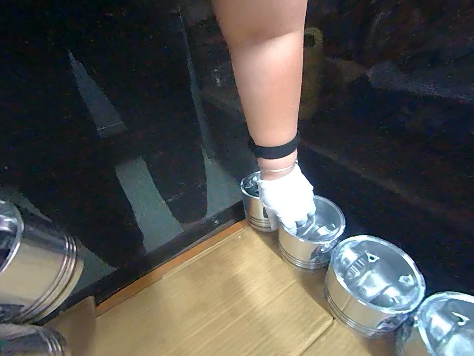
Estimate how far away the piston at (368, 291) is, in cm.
34.1
